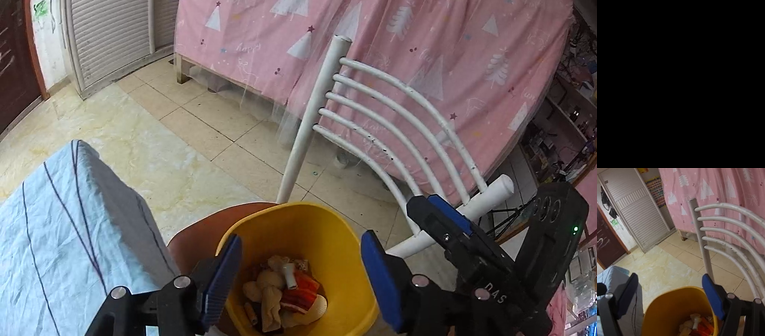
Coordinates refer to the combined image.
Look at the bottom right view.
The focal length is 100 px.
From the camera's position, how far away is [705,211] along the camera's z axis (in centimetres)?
108.5

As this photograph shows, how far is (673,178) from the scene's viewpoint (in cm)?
113.3

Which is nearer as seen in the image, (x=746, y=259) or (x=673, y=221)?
(x=746, y=259)

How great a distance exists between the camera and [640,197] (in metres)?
1.730

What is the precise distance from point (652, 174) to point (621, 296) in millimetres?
2430

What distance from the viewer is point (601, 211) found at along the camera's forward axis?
5.831 feet

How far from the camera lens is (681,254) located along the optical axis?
5.195 feet

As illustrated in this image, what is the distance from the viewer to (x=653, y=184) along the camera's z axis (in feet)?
5.951

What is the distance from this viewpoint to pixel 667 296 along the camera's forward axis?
1.045 feet

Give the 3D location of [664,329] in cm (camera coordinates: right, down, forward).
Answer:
(-5.4, 29.2, 31.0)

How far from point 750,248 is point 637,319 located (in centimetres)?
38.9

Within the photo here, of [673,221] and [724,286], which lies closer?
[724,286]

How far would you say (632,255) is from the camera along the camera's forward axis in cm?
231.3

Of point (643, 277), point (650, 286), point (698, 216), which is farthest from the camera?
point (643, 277)

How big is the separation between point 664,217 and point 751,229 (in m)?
2.199

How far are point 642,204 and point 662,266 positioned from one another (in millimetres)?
1280

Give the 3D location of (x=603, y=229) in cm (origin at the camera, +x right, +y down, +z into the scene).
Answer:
(-190.4, -55.0, 198.6)
